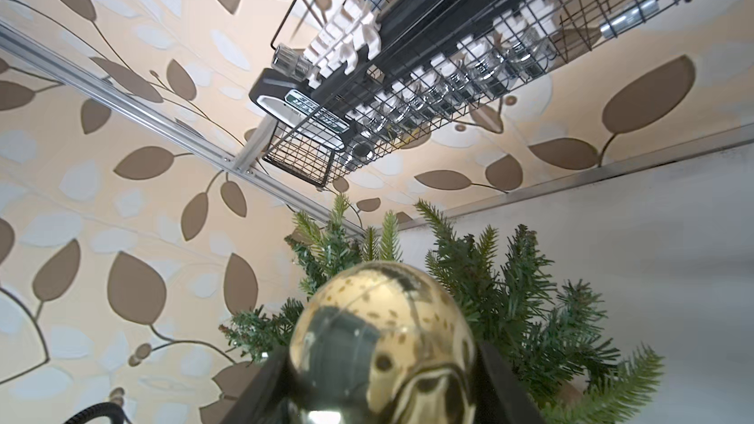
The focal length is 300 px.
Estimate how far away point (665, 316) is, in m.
0.332
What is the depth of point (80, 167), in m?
0.647
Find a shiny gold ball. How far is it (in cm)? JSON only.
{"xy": [381, 343], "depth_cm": 7.4}
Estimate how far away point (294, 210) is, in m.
0.910
